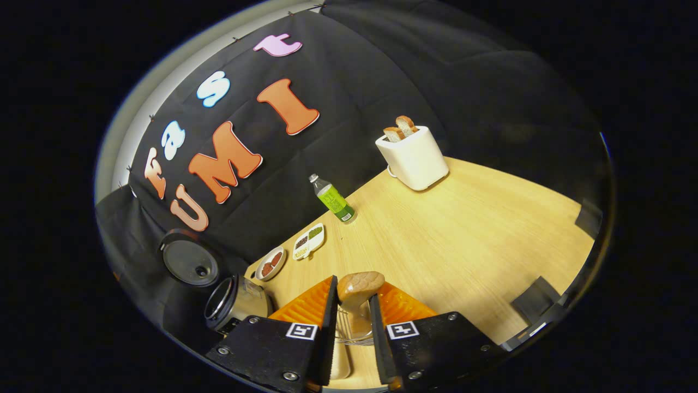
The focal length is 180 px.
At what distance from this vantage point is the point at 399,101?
623mm

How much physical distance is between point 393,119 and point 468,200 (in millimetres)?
535

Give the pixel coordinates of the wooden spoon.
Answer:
(357, 289)

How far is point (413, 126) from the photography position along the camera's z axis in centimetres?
37.0

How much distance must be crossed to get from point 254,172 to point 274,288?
0.553m

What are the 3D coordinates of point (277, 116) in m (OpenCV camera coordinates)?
(-0.310, -0.398, 0.604)

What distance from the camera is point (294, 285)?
1.476 feet

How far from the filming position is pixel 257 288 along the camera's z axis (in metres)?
0.394

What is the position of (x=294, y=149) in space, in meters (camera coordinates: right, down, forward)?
(-0.240, -0.244, 0.677)

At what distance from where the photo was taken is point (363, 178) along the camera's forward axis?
770 millimetres

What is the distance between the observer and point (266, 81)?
0.519m

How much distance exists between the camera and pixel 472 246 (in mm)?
226

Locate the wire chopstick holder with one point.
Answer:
(345,330)

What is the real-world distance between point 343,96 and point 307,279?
2.513 ft

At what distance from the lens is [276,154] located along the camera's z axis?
67.4cm

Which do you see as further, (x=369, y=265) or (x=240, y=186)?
(x=240, y=186)

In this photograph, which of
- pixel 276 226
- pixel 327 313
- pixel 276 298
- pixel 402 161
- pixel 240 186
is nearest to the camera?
pixel 327 313

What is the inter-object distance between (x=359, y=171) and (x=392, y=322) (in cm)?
71.5

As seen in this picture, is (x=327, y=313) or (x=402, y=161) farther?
(x=402, y=161)
